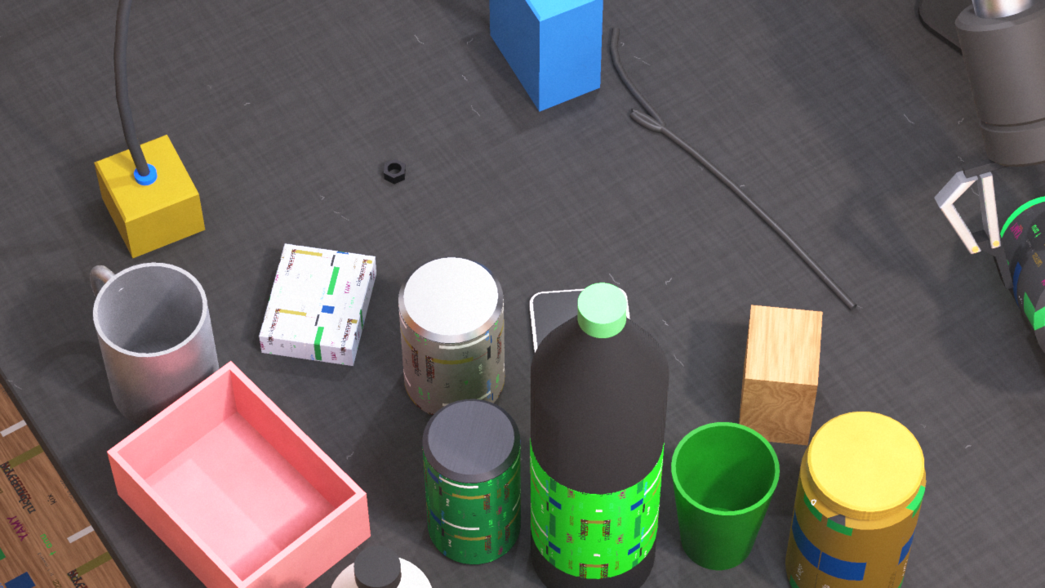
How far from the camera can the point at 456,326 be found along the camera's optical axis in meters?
1.844

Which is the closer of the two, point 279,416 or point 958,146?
point 279,416

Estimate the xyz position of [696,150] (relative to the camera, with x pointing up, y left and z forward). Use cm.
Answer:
(11.2, -13.6, 206.1)

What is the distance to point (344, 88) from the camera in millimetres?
2105

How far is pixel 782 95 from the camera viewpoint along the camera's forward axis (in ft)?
6.888

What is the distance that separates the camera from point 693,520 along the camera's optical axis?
5.905 ft

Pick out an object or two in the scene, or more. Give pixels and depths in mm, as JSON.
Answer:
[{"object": "nut", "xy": [393, 167], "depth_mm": 2056}, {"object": "mug", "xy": [152, 325], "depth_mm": 1950}]

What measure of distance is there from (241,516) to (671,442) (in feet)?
1.032

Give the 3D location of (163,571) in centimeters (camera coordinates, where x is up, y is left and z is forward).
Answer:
(-19.5, 25.2, 186.0)

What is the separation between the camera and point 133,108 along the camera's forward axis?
6.871ft

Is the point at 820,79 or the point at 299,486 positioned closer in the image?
the point at 299,486

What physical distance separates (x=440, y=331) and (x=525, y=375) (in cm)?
12.9

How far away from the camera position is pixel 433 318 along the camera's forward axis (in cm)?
184.8

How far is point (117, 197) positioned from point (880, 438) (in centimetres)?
61.3

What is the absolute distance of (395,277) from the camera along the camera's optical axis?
200.2 cm

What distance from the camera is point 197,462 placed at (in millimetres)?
1907

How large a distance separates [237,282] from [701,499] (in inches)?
15.58
